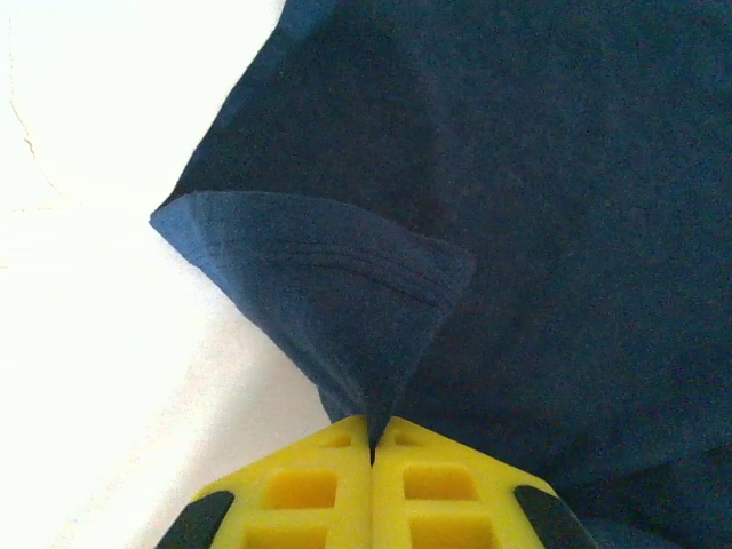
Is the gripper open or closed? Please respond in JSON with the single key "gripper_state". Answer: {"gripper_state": "closed"}
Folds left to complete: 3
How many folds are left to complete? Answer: 3 folds
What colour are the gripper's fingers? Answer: Bright yellow
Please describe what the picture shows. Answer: A gripper with yellow fingers is pinching a folded part of a dark blue piece of fabric that lies on a bright white surface.
Could you estimate how far the spot at pixel (464, 39) is from the camera, in centimetres? Number only. Answer: 20.4
